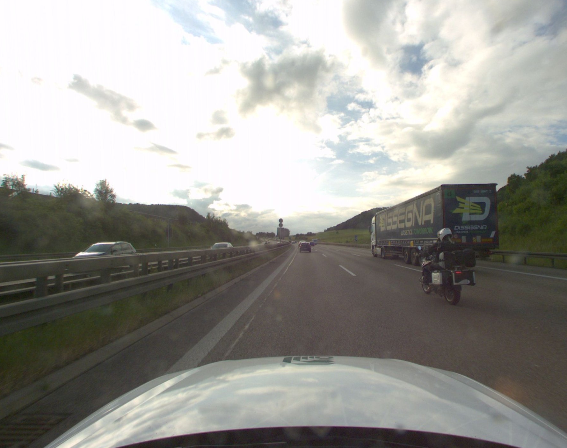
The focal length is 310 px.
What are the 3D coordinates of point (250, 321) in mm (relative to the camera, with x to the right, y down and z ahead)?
(-622, 1876, 5999)

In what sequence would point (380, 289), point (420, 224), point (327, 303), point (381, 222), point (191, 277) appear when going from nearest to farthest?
point (327, 303), point (191, 277), point (380, 289), point (420, 224), point (381, 222)

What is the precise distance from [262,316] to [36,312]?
3.64 meters

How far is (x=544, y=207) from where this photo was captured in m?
29.7

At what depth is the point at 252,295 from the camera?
9005mm

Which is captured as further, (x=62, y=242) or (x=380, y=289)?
(x=62, y=242)

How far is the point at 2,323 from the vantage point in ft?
11.6

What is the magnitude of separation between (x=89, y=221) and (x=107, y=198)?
1366 cm

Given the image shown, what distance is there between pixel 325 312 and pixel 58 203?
137 ft

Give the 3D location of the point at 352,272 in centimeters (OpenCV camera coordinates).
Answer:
(338, 234, 1460)

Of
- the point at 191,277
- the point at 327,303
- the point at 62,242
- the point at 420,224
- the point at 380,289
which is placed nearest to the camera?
the point at 327,303

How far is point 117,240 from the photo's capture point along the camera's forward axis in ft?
148

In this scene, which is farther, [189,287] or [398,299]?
[189,287]

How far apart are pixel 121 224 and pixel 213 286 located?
163 ft

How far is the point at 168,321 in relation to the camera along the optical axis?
6081mm

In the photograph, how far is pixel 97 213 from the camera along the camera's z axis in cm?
4285

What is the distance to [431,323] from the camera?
5.40m

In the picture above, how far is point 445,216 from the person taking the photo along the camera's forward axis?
1344cm

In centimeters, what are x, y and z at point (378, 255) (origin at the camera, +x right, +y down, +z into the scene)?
(857, 276, 2700)

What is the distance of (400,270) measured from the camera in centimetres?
1523

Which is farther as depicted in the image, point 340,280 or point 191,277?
point 340,280

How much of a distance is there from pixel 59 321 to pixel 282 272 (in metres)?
11.8

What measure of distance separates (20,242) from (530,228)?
4428 centimetres
